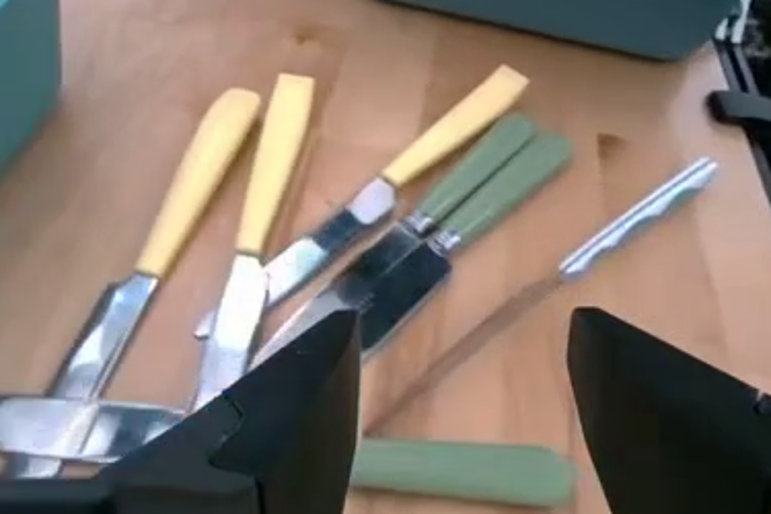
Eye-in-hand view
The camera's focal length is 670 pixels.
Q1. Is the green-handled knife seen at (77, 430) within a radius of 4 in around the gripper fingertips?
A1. no

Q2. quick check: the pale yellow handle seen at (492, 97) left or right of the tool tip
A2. right

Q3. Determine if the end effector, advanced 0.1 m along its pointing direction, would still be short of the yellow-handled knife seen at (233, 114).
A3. yes

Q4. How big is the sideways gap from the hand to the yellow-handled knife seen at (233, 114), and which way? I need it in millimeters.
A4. left by 86 mm

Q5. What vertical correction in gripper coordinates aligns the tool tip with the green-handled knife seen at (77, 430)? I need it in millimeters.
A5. down by 73 mm

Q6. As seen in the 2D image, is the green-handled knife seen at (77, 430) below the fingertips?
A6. yes

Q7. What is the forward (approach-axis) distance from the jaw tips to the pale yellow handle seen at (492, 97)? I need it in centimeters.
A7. around 24.5 cm

